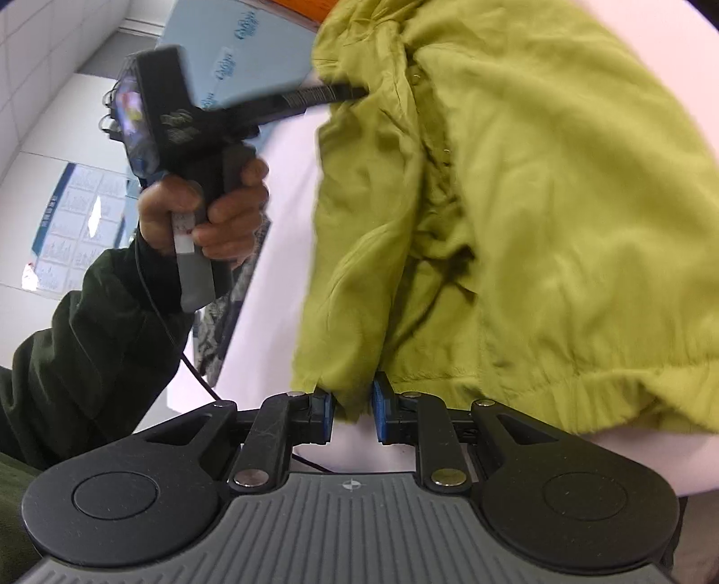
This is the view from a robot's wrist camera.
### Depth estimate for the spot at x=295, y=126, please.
463 mm.

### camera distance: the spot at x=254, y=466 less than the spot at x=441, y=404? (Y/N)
Y.

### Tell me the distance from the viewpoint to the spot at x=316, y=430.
95 mm.

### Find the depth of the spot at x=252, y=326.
397 mm.

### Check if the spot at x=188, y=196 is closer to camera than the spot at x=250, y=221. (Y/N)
Y.

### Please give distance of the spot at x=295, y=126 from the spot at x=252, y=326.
304 mm.

